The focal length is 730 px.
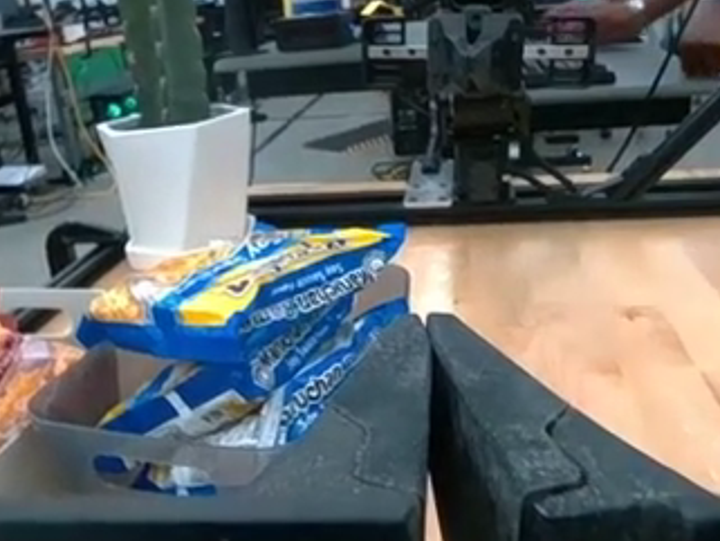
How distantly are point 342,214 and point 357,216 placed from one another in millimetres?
17

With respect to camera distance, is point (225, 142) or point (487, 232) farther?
point (487, 232)

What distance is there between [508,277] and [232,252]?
0.291 m

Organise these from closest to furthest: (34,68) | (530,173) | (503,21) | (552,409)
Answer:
1. (552,409)
2. (503,21)
3. (530,173)
4. (34,68)

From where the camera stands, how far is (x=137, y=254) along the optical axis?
0.690 m

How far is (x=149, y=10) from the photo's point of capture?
629 millimetres

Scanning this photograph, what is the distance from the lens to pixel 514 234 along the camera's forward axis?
71.5 centimetres

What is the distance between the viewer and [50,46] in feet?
15.577

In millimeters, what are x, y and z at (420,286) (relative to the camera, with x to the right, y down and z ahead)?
(51, 13, 617)

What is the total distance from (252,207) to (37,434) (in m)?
0.522

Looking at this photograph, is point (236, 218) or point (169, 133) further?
point (236, 218)

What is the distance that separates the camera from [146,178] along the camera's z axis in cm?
64.4

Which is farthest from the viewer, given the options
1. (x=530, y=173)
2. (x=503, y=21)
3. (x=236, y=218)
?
(x=530, y=173)

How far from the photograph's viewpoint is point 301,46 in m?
1.165

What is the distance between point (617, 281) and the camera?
0.588m

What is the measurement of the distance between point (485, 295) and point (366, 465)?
531 millimetres

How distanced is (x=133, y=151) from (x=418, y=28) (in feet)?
0.882

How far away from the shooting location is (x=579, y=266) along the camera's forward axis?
630mm

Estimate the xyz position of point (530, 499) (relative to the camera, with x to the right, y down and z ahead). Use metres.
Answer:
(0.014, 0.019, 0.062)

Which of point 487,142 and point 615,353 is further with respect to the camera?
point 487,142

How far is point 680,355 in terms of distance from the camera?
475mm

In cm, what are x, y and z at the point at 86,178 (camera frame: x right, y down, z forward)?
(-178.6, -60.3, 471.9)
